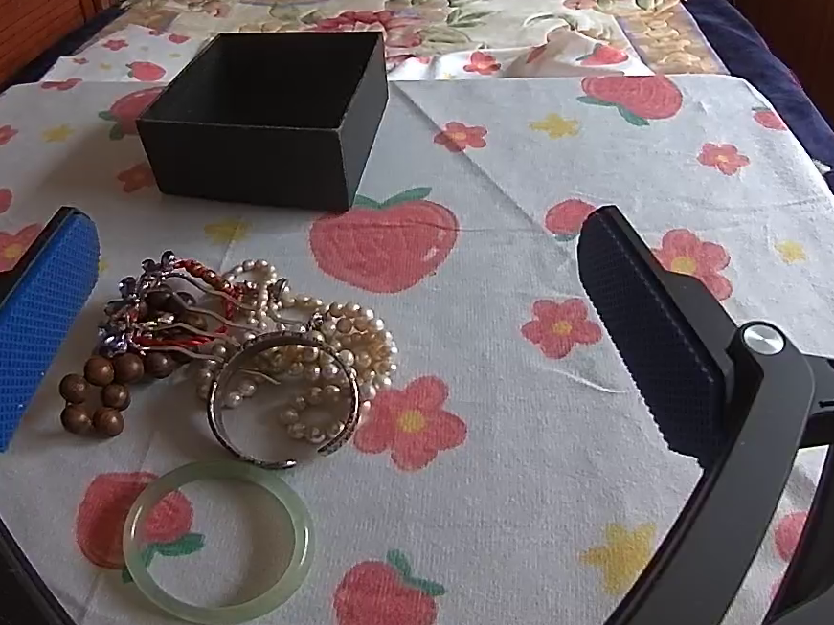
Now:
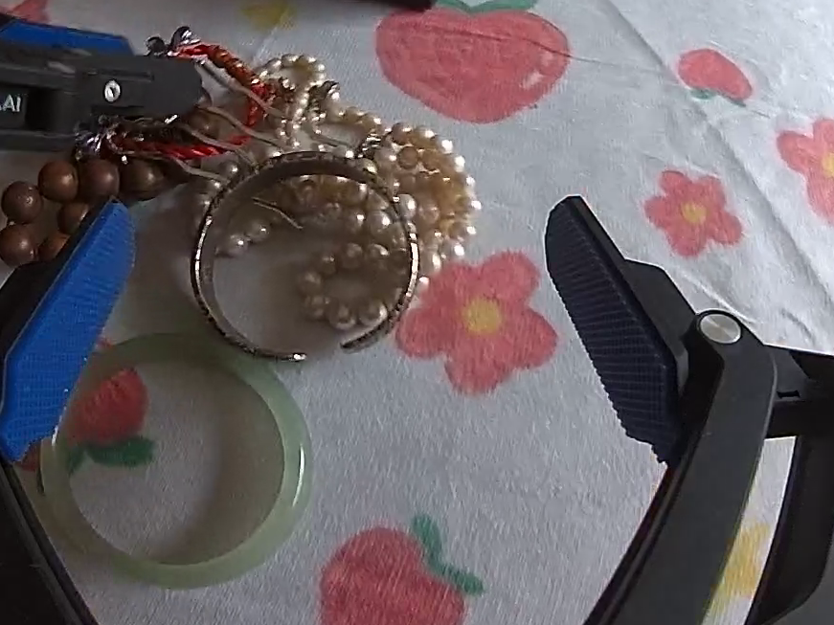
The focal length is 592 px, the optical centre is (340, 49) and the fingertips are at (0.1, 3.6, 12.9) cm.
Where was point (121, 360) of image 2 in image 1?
[167, 486]
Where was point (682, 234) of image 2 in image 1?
[552, 344]
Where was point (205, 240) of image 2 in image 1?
[214, 399]
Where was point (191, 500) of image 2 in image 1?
[235, 567]
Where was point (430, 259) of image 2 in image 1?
[368, 389]
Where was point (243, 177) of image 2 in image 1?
[232, 355]
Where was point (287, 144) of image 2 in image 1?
[258, 327]
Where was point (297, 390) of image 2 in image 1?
[294, 484]
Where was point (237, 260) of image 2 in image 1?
[237, 409]
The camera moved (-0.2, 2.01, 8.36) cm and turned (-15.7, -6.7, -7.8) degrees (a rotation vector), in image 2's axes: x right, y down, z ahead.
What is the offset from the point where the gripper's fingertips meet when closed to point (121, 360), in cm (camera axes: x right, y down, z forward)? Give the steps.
Match in image 1: (167, 486)
Lens distortion: too large to triangulate
Depth ≈ 14.0 cm
Right of the camera ≈ -6.1 cm
Down from the camera ≈ 8.7 cm
From the fingertips = (right, down, depth) - fingertips = (-6.1, 8.7, 14.0) - (0.1, 3.6, 12.9) = (-6.2, 5.1, 1.1) cm
If I closed now, would that point be between the fingertips? no
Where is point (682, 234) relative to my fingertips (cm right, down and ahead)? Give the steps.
Match in image 1: (552, 344)
Lens distortion: too large to triangulate
Depth ≈ 15.8 cm
Right of the camera ≈ 10.8 cm
Down from the camera ≈ 5.9 cm
From the fingertips = (right, down, depth) - fingertips = (10.8, 5.9, 15.8) - (0.1, 3.6, 12.9) = (10.7, 2.3, 2.9) cm
If I closed now, would that point be between the fingertips? no
